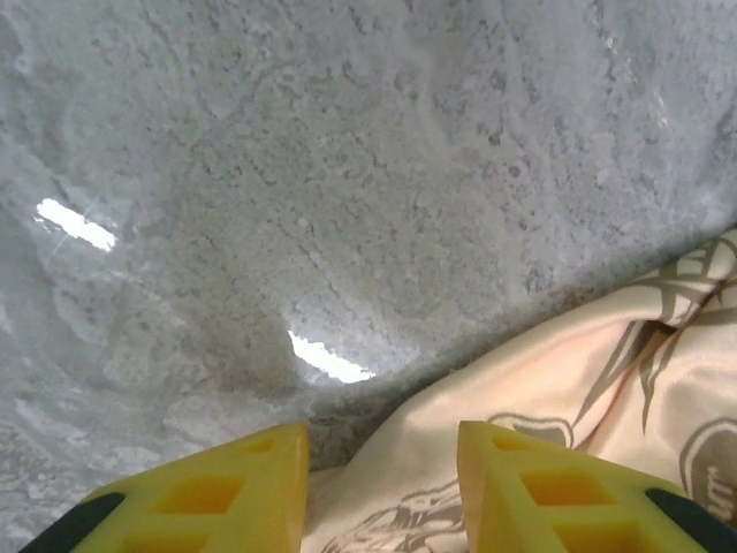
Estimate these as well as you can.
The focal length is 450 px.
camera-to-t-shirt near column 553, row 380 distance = 11 cm
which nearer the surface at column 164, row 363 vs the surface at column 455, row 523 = the surface at column 164, row 363
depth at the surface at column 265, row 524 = 6 cm
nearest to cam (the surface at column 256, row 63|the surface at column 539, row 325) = the surface at column 256, row 63
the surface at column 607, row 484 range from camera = 6 cm
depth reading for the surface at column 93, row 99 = 7 cm
